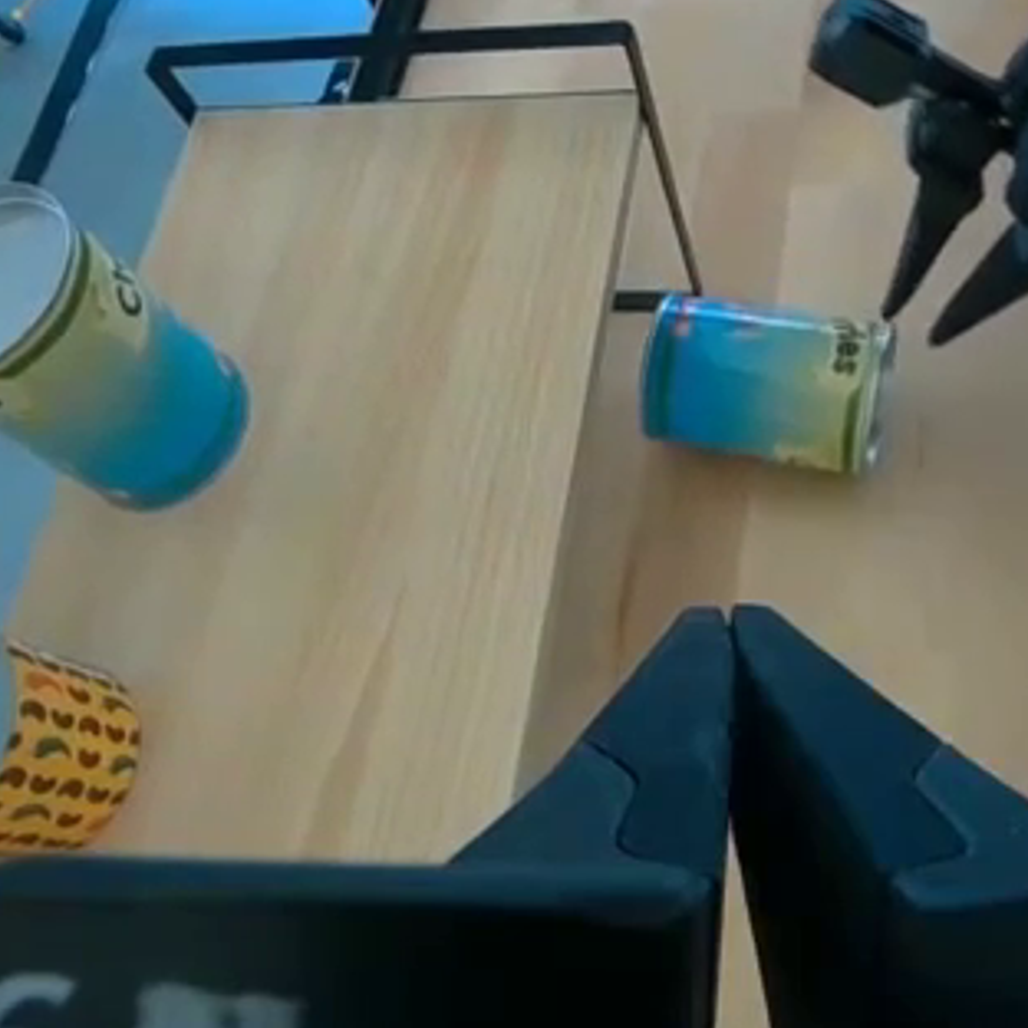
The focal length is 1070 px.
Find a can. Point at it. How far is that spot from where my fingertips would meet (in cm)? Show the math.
Where the fingertips would meet: at (718, 652), depth: about 11.0 cm
Can: at (21, 324), depth: about 29.7 cm
Ahead = object depth - fingertip depth = 29.7 - 11.0 = 18.7 cm
Right of the fingertips: about -17.8 cm
Down from the fingertips: about -5.9 cm
Total distance = sqrt(ahead^2 + right^2 + down^2) = sqrt(18.7^2 + (-17.8)^2 + (-5.9)^2) = 26.5 cm
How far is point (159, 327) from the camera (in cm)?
34.0
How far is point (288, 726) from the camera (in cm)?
33.4
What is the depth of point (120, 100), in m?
2.059
